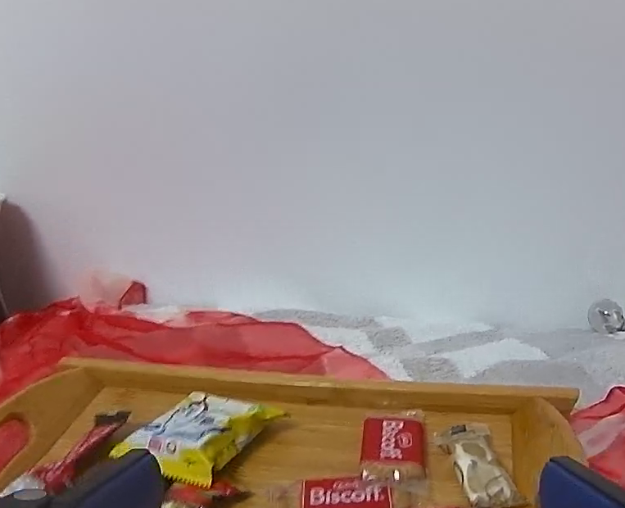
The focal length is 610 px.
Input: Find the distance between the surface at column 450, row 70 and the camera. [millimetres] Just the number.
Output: 489
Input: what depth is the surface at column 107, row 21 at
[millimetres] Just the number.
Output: 551
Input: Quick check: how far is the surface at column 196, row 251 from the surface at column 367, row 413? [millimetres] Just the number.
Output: 304
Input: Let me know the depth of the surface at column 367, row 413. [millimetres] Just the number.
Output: 375
